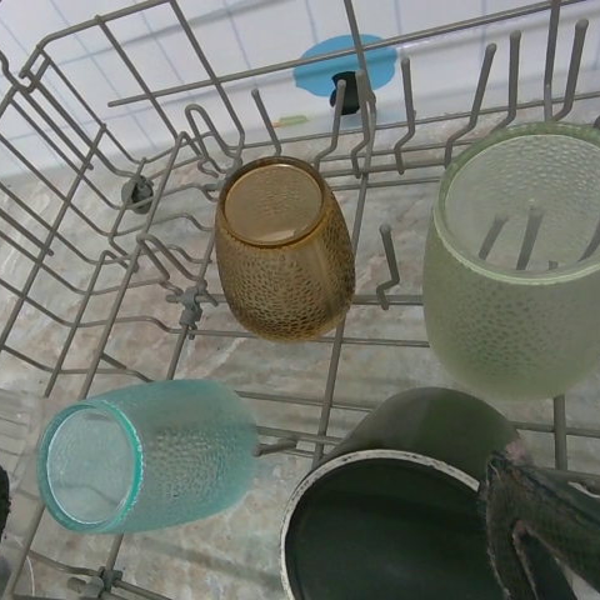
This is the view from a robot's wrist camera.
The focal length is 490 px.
A pointer held at the amber cup at pixel <283, 243> should indicate the light blue cup at pixel <144, 456>. Which way in the image does it aim horizontally, right or left?
A: left
B: right
Answer:
A
If this photo were flipped vertically, top to bottom, would the light blue cup at pixel <144, 456> be on the left or right side of the amber cup at pixel <283, 243>?
A: left
B: right
Answer:
A
